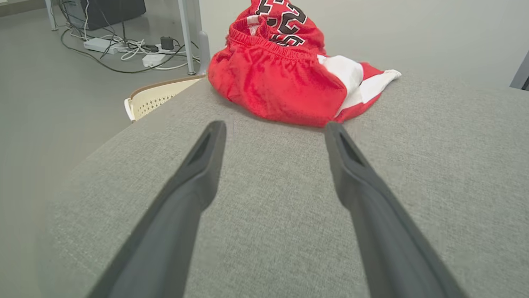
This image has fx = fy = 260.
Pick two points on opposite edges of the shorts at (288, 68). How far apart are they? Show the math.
True span ≈ 20.5 cm
Edge pixels: (229, 27), (357, 116)
Span in the image = sqrt((357 - 229)^2 + (116 - 27)^2) = 156 px
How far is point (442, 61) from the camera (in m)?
0.704
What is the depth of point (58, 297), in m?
0.157
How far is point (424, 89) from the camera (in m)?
0.373
